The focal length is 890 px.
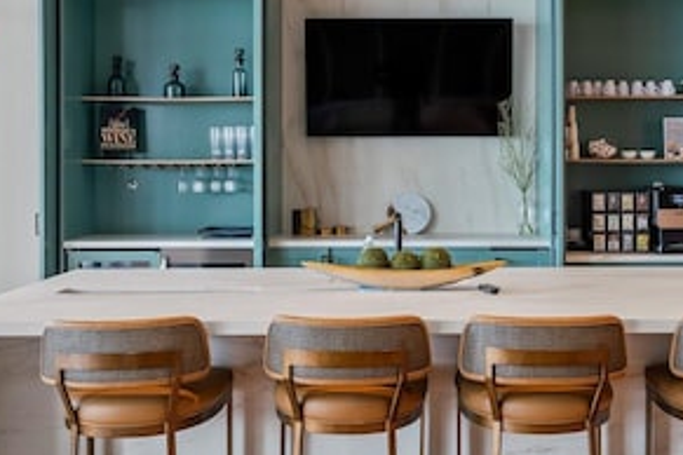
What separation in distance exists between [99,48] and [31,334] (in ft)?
10.1

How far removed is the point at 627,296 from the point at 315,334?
1.03 meters

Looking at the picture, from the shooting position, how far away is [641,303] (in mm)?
2607

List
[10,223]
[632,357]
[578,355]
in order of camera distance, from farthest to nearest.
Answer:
[10,223] → [632,357] → [578,355]

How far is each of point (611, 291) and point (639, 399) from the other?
1.16ft

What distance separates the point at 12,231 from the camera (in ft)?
16.5

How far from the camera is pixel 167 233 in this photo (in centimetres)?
533

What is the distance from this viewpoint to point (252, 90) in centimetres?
507

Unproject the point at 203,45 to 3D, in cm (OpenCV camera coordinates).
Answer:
(-81, -108, 527)

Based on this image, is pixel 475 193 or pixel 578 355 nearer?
pixel 578 355

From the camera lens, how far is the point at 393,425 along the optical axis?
2.46 m

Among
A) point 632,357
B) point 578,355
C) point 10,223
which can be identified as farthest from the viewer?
point 10,223

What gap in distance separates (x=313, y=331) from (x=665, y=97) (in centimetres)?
319

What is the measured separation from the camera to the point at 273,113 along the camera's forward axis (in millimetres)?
5137

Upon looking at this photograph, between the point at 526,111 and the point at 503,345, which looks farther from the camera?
the point at 526,111

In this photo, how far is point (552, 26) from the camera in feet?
15.5

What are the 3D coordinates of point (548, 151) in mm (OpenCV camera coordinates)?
(1146, -422, 4820)

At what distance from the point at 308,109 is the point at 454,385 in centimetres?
275

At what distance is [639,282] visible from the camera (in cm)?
301

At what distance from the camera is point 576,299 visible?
2.72 metres

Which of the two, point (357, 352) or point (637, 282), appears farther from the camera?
point (637, 282)

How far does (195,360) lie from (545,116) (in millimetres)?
3040

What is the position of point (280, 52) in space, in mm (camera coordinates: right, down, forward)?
(-357, -1049, 5302)
